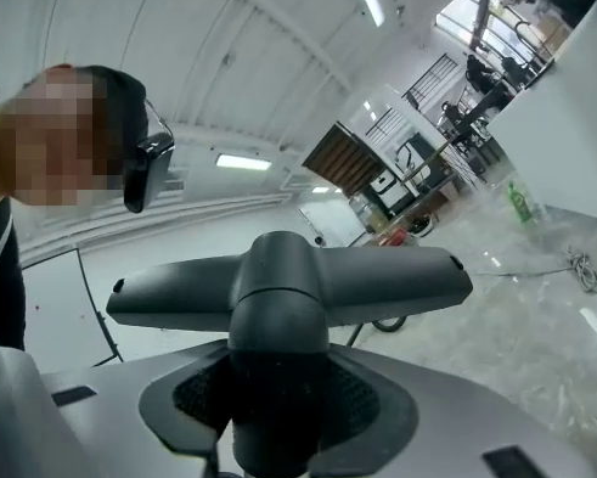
A string stretched from the spot at pixel (398, 100) to the spot at pixel (337, 125) would measure 1.37 m.
In this image, the depth of the spot at pixel (398, 100) is roughly 2.78 m.
The depth of the spot at pixel (236, 239) is 3.32 m.
A straight line from the spot at pixel (356, 138) to the spot at pixel (347, 114) would be 0.58 m long.
Of the spot at pixel (356, 138) and the spot at pixel (162, 93), the camera is closer to the spot at pixel (162, 93).
Along the camera's viewing axis, the spot at pixel (347, 114) is 3.49 m out.
From where the picture was taken, the spot at pixel (181, 192) is about 2.35 m away.
